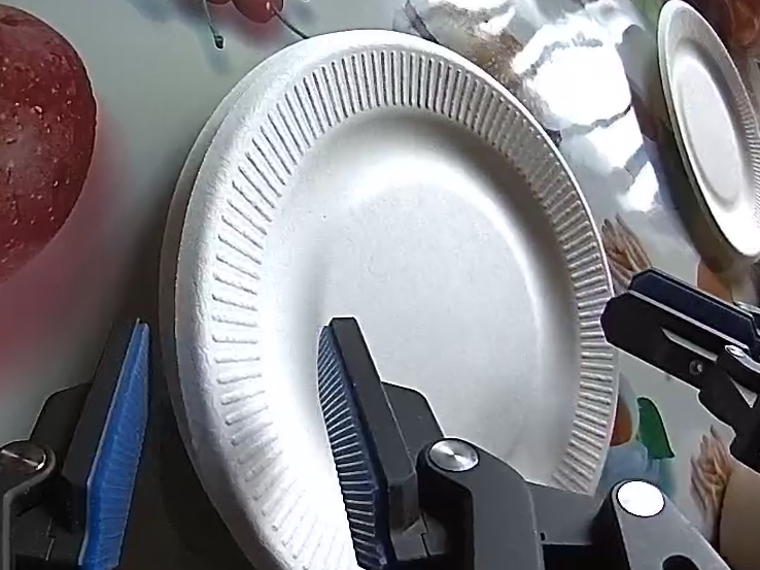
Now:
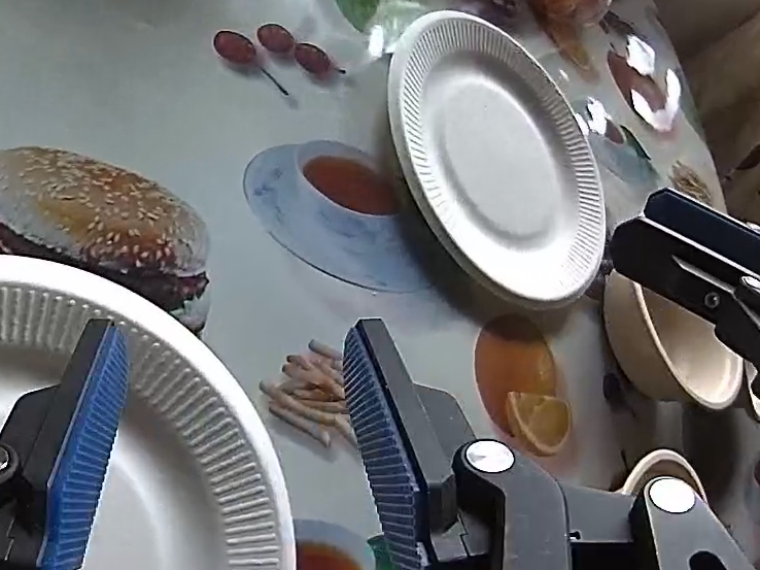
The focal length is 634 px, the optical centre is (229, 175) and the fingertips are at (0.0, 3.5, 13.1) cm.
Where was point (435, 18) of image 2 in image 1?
[679, 4]
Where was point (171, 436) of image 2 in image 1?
[550, 229]
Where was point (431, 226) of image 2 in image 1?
[683, 159]
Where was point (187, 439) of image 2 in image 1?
[555, 226]
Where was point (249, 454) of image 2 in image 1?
[598, 255]
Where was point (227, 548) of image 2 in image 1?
[580, 339]
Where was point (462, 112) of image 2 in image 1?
[692, 87]
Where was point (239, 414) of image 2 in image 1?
[597, 228]
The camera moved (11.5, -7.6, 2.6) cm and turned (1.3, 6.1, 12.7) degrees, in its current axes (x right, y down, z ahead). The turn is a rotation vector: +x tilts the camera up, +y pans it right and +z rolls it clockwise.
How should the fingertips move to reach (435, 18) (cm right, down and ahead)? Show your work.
Same point in image 1: (679, 4)
Lens distortion: too large to triangulate
Depth ≈ 33.5 cm
Right of the camera ≈ 11.5 cm
Down from the camera ≈ -8.8 cm
From the fingertips = (right, down, depth) - fingertips = (11.5, -8.8, 33.5) - (0.0, 3.5, 13.1) = (11.5, -12.3, 20.4) cm
Between the fingers? no
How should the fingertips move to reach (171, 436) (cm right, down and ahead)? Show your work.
Same point in image 1: (550, 229)
Lens distortion: too large to triangulate
Depth ≈ 19.0 cm
Right of the camera ≈ -1.9 cm
Down from the camera ≈ 8.3 cm
From the fingertips = (right, down, depth) - fingertips = (-1.9, 8.3, 19.0) - (0.0, 3.5, 13.1) = (-1.9, 4.8, 5.9) cm
Between the fingers? no
